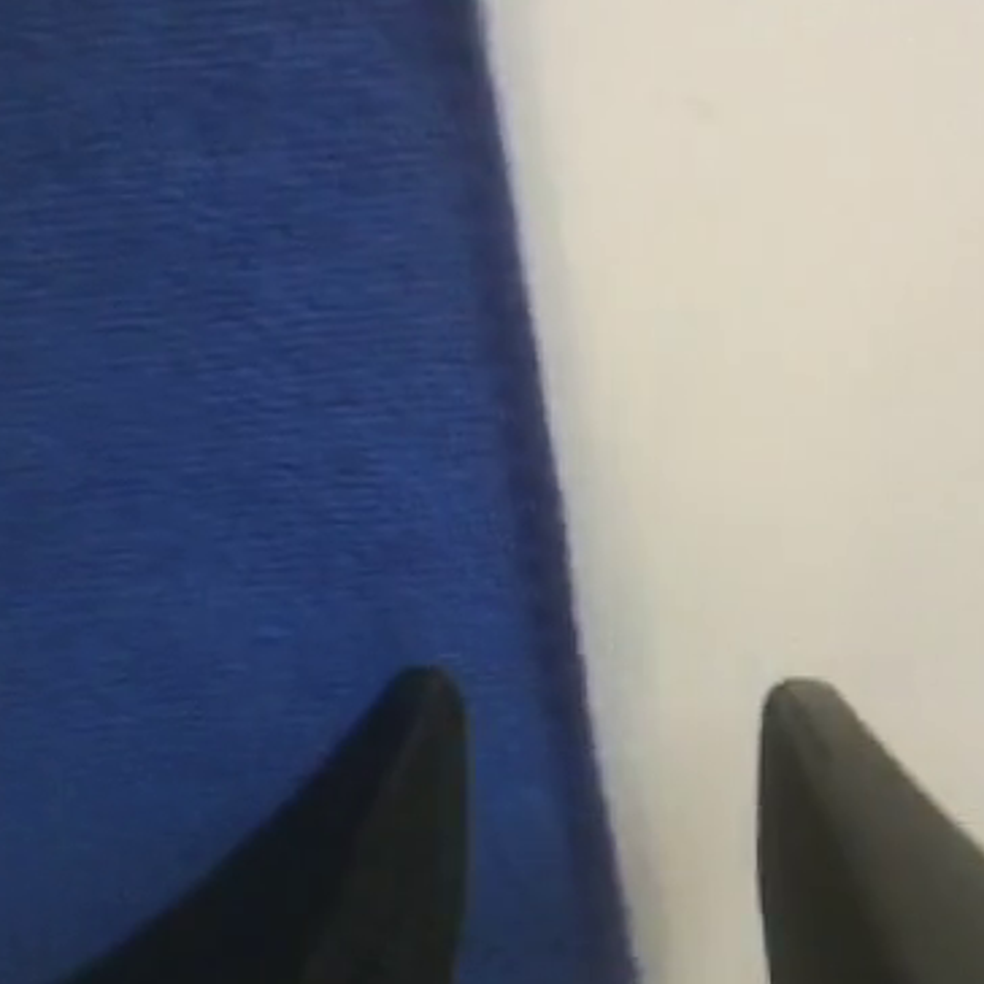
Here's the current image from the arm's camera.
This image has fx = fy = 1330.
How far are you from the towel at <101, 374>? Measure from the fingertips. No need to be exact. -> 61 mm.
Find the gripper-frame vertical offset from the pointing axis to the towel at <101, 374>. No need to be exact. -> Up 32 mm.
